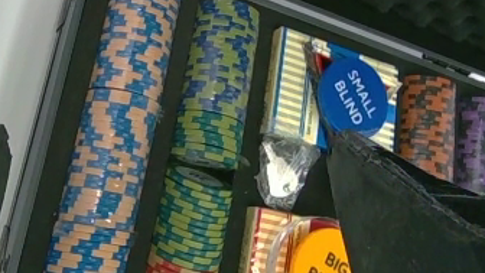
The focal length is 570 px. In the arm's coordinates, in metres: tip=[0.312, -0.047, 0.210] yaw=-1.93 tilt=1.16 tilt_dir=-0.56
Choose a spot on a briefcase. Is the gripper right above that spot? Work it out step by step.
Briefcase: pixel (51, 159)
Spot straight below the gripper: (48, 176)
Error right in the picture ≈ 0.001 m
Error up in the picture ≈ 0.008 m
Picture right, in the arm's axes = (cos(yaw), sin(yaw)) = (cos(-1.93), sin(-1.93)) = (-0.352, -0.936)
Picture up, in the arm's axes = (-sin(yaw), cos(yaw)) = (0.936, -0.352)
Move = error right × picture right + error up × picture up = 0.001 × (-0.352, -0.936) + 0.008 × (0.936, -0.352) = (0.007, -0.004) m
Goal = tip + move = (0.312, -0.047) + (0.007, -0.004) = (0.319, -0.051) m
Length of the move = √(0.007² + (-0.004)²) = 0.008 m
Lined up (within 0.02 m)? 0.008 < 0.02, so yes
